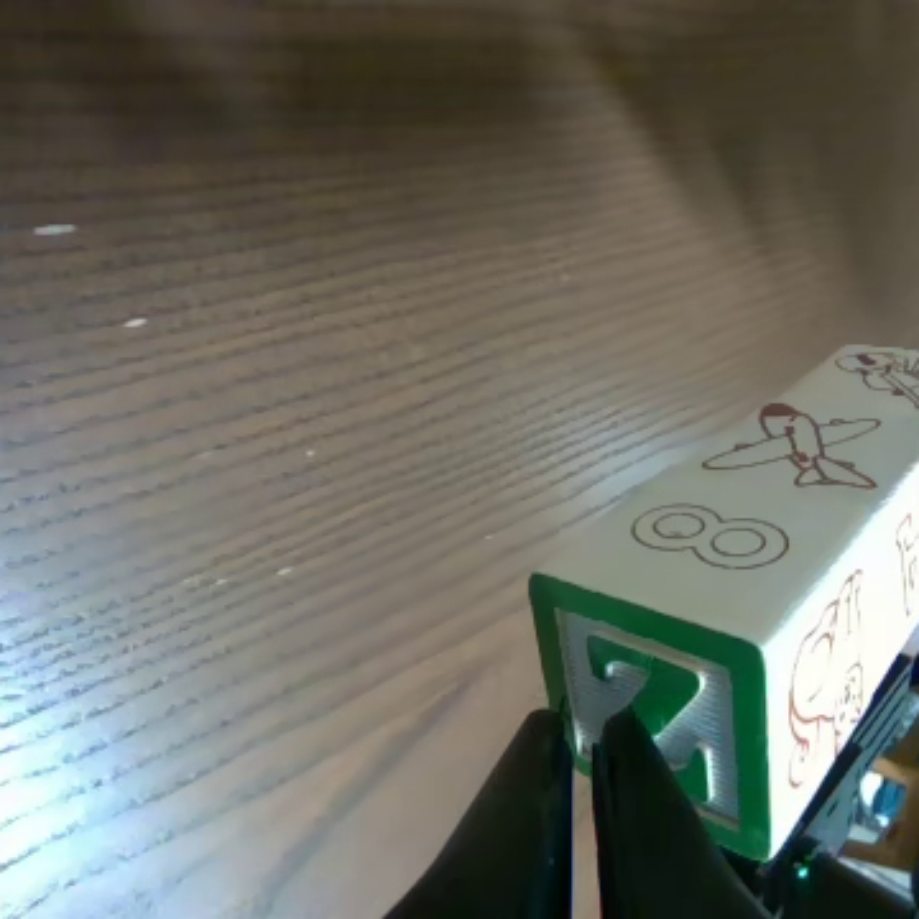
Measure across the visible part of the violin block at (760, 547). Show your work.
Real size ≈ 4.0 cm
Edges: (655, 480), (904, 640)
Size in pixels = √((904 - 655)² + (640 - 480)²) = 296 px
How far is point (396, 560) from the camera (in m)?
0.192
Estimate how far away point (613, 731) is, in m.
0.085
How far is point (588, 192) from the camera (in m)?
0.210
